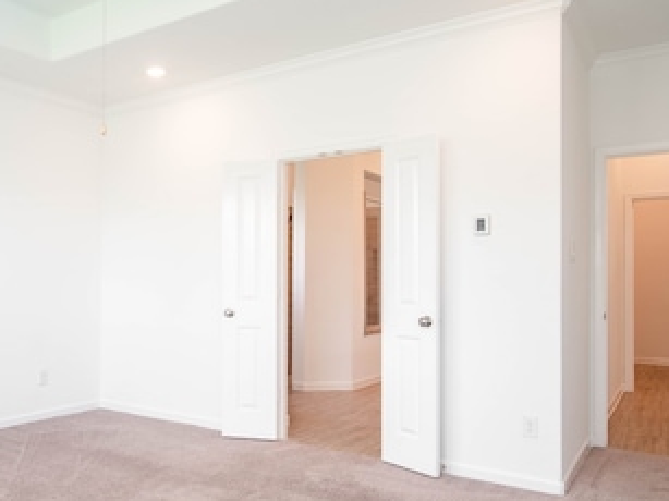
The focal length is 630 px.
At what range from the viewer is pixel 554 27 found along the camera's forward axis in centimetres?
400

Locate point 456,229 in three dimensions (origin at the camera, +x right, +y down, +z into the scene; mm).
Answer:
(708, -123, 4222)

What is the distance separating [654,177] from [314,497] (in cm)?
572

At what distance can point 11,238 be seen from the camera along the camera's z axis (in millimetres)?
4691

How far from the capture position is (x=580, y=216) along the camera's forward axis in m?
4.79

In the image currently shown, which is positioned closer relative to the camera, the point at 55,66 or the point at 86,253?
the point at 55,66

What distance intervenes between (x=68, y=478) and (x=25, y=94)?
313 centimetres

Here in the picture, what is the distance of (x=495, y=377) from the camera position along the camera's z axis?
4.08 m

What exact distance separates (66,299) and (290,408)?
2.26 meters

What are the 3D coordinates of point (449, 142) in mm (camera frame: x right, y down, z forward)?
(673, -671, 4264)

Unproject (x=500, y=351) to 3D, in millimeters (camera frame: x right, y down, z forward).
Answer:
(931, 608, 4076)

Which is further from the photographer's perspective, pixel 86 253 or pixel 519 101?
pixel 86 253

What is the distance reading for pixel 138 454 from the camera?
4.12 m

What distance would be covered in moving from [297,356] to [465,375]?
2.98 m

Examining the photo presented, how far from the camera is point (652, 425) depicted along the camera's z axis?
589 cm

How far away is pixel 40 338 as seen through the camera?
488 centimetres

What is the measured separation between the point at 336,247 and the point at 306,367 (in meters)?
1.32

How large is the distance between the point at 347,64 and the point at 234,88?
98 centimetres

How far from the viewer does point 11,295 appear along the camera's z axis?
4663mm

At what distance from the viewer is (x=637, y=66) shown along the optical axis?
5036 mm

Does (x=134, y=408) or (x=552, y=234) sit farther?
(x=134, y=408)
